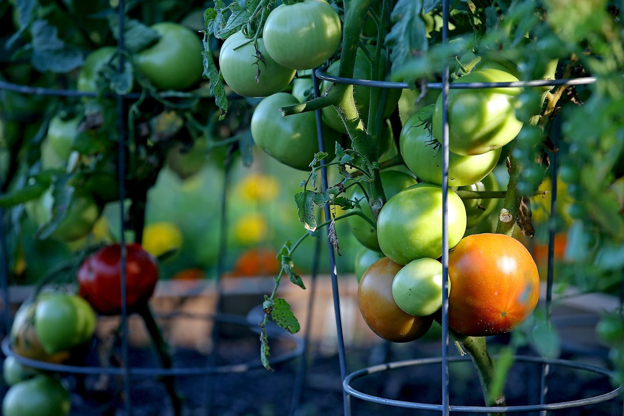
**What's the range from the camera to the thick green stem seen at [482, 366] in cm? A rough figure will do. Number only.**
84

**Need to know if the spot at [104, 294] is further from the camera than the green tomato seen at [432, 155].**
yes

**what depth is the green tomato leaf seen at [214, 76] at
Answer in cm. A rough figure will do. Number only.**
83

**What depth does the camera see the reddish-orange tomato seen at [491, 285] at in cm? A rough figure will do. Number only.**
76

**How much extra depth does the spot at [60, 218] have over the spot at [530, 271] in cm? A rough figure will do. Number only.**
39

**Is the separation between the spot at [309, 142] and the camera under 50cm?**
no

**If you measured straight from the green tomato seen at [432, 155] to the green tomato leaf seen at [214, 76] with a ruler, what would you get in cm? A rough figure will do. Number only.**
20

